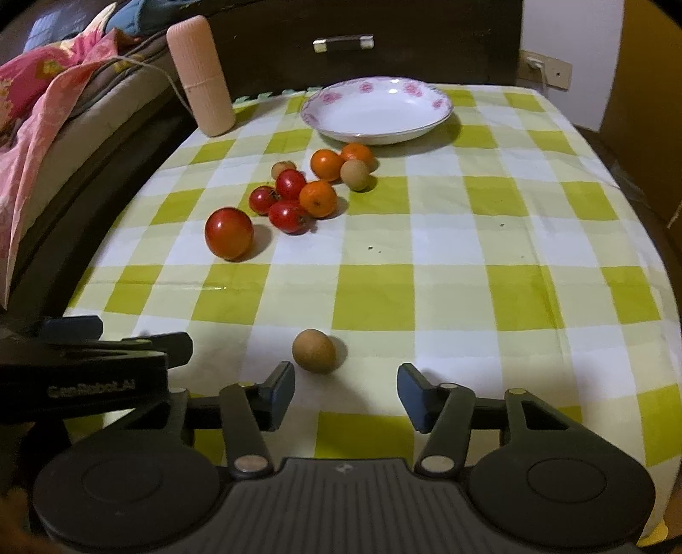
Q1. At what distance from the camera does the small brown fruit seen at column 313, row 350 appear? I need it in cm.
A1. The small brown fruit seen at column 313, row 350 sits about 18.2 centimetres away.

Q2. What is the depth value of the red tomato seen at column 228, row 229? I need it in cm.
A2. 23.1 centimetres.

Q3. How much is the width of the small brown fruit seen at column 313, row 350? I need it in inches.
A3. Just about 1.0 inches.

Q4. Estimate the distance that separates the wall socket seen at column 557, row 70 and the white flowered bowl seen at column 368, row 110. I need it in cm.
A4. Straight line: 70.8 centimetres.

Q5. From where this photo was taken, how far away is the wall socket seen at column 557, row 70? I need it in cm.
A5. Around 55.4 centimetres.

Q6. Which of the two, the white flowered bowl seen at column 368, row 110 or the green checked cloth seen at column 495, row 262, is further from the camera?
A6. The white flowered bowl, it's more distant.

